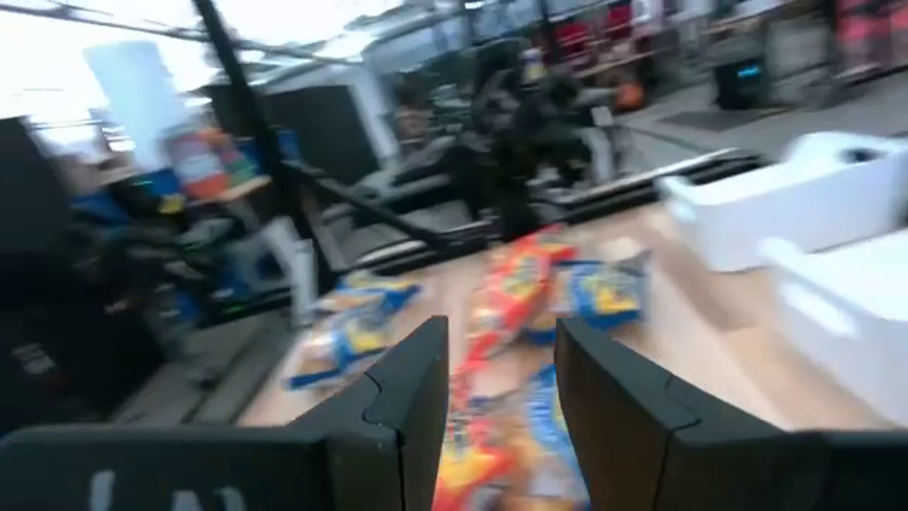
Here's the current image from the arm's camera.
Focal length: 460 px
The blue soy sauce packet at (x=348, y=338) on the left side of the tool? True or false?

true

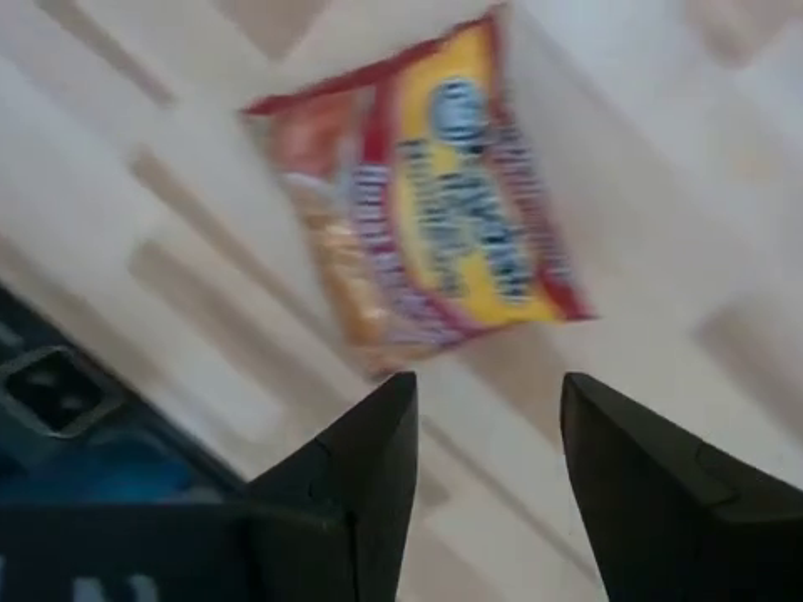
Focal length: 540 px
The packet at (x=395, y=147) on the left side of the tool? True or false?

true

